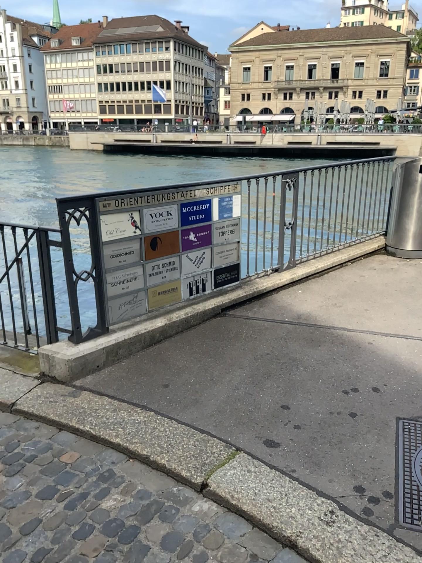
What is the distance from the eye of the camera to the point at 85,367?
3229 millimetres

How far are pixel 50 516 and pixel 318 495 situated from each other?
1.18m

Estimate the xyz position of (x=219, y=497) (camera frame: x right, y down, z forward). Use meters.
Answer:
(0.04, 1.01, 2.14)

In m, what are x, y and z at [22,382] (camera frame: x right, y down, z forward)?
(-1.26, 0.72, 3.14)

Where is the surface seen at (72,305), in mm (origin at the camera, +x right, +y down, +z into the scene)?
(-924, 204, 3154)

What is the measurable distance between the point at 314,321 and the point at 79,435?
2.05 meters

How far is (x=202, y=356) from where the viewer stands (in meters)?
3.33

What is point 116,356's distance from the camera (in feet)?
11.0

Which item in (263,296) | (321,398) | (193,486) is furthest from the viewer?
(263,296)

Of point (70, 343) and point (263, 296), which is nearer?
point (70, 343)

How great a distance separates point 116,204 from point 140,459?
1.66 metres

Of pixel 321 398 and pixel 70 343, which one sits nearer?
pixel 321 398

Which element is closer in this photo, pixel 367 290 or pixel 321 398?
pixel 321 398

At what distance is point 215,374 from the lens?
122 inches

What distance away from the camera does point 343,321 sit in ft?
12.5

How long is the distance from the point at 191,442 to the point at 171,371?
73cm

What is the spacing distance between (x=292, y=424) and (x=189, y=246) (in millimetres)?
1695

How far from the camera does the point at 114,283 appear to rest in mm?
3357

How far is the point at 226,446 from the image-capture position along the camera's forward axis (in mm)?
2436

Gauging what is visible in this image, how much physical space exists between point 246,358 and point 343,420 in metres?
0.87

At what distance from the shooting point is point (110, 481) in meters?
2.27

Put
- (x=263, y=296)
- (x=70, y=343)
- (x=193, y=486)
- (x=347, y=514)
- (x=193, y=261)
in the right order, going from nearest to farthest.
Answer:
(x=347, y=514) → (x=193, y=486) → (x=70, y=343) → (x=193, y=261) → (x=263, y=296)

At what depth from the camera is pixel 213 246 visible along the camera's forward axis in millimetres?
3961
